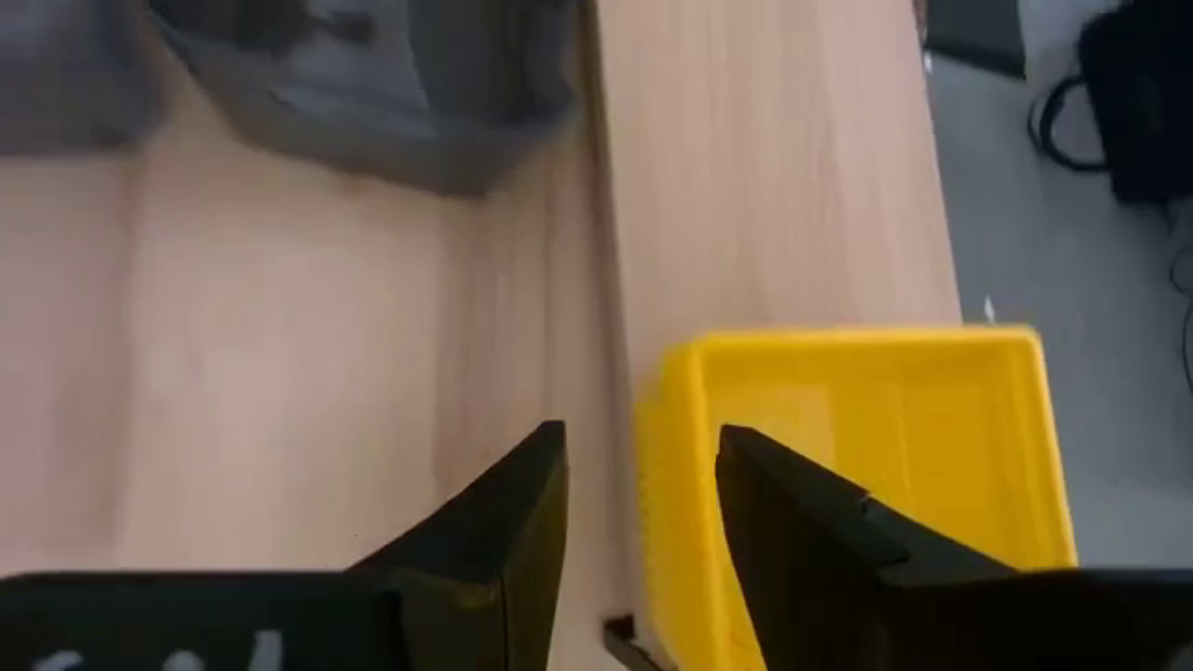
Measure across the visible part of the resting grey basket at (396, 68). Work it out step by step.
Real size ≈ 13.4 cm
Edge pixels: (213, 97), (571, 97)
Apparent size = 571 - 213 = 358 px
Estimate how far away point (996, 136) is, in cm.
178.3
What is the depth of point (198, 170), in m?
0.240
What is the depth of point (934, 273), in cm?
32.1
